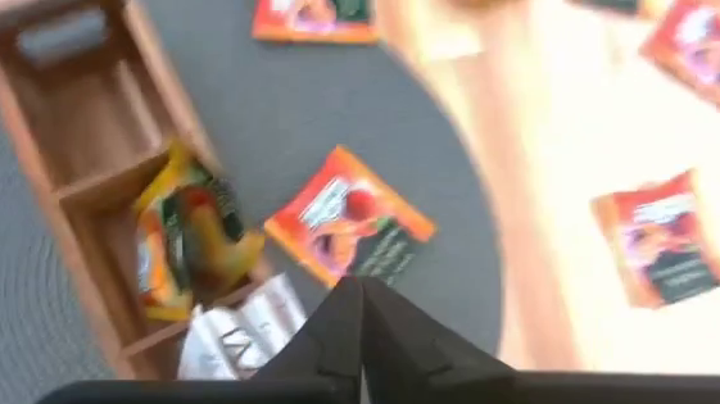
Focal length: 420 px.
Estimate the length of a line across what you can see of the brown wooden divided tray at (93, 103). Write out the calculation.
Physical size ≈ 8.0 cm
Edges: (42, 211), (207, 139)
Apparent size = √((207 − 42)² + (211 − 139)²) = 180 px
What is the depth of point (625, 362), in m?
0.246
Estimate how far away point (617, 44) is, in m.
0.285
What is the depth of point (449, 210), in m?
0.250
